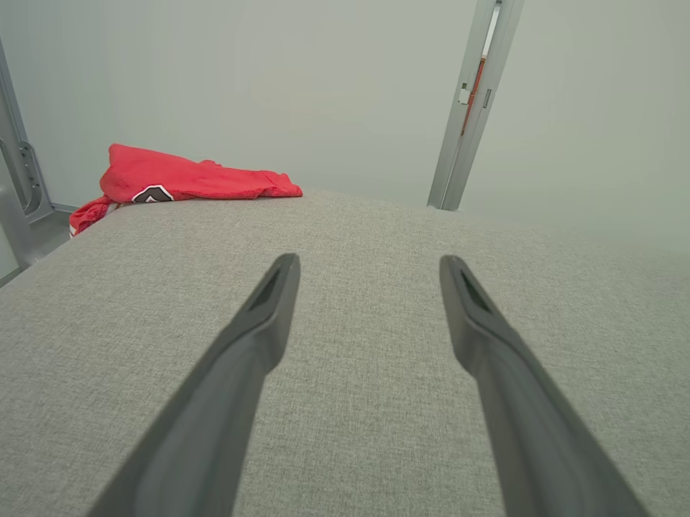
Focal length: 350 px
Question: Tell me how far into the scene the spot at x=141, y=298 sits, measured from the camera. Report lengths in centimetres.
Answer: approximately 27.1 centimetres

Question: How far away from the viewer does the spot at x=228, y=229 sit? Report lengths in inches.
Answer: approximately 14.3 inches

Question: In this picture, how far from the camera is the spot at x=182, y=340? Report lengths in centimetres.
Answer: approximately 24.1 centimetres

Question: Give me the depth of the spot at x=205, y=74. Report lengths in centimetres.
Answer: approximately 70.8 centimetres

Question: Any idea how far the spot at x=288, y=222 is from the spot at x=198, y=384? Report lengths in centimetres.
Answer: approximately 32.4 centimetres

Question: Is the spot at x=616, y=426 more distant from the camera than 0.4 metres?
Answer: no

